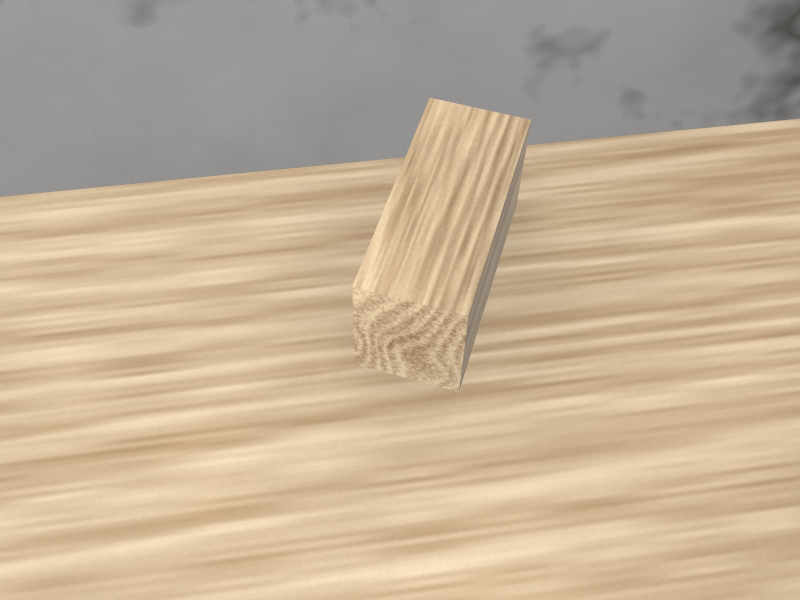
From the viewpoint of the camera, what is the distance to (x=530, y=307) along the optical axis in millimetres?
233

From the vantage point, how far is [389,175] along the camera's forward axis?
25.7cm

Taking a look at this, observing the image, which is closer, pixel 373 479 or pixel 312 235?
pixel 373 479

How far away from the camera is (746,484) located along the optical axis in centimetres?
20.8

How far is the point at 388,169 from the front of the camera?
25.8cm

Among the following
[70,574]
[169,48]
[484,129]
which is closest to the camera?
[70,574]

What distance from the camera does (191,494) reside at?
204mm

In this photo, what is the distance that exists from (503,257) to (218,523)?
0.091m

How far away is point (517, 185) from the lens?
0.238 metres

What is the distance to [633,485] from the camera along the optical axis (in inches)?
8.16

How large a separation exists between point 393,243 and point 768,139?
0.119 m

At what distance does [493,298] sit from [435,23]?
0.325ft

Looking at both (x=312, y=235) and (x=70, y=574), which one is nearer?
(x=70, y=574)

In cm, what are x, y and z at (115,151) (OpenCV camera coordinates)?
(-8.8, -4.6, 31.4)

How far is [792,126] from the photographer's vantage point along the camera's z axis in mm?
270

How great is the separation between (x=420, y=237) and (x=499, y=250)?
3.2cm

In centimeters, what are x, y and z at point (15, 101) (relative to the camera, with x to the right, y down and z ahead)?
(-11.1, -5.7, 29.2)
